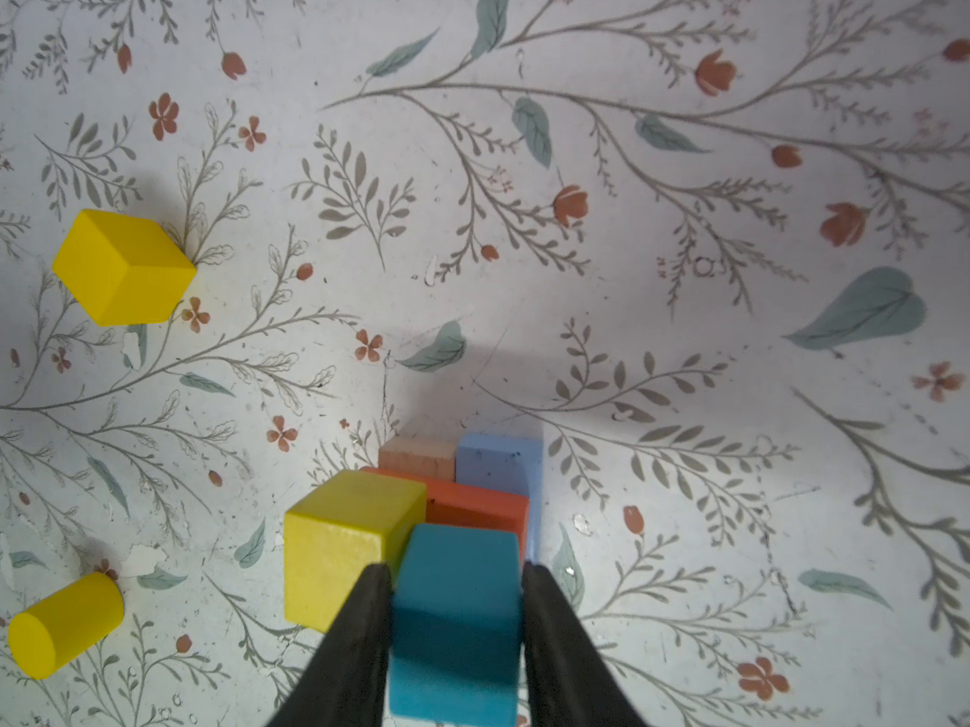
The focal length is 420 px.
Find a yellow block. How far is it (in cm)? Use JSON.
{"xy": [346, 528], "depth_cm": 10.5}
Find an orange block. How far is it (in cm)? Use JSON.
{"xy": [459, 504], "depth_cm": 12.9}
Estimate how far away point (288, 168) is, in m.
0.166
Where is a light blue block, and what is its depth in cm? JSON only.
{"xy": [455, 608], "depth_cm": 8.8}
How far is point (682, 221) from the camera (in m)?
0.132
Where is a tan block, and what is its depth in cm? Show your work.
Pixel: (418, 455)
Opposite edges: (379, 449), (454, 461)
Apparent size = √((454 − 379)² + (461 − 449)²) = 76 px
True size ≈ 2.8 cm
Distance from the camera = focal length × true size ÷ apparent size = 420 × 2.8 ÷ 76 = 15.5 cm
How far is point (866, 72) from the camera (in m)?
0.117
